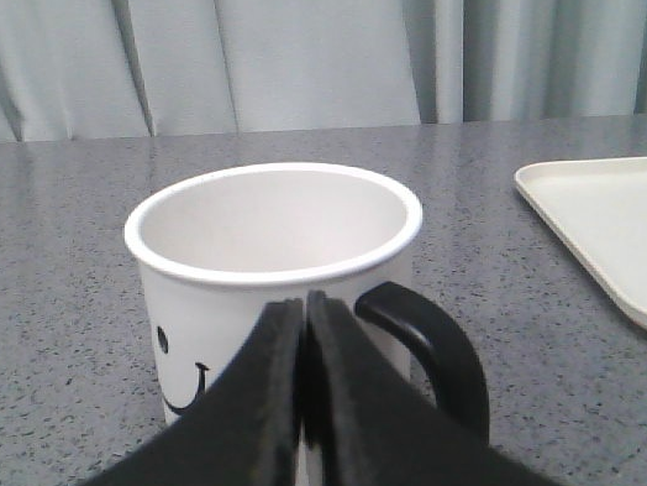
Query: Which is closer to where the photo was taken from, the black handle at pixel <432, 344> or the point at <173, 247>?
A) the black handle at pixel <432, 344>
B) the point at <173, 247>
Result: A)
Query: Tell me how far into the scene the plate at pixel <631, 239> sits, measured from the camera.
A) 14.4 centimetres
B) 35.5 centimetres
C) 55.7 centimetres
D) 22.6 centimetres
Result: B)
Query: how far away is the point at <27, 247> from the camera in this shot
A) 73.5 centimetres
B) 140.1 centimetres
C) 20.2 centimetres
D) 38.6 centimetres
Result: D)
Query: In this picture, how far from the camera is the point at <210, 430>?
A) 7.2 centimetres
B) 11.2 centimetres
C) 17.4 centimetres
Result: A)
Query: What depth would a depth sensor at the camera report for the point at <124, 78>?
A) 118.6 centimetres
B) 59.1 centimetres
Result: B)
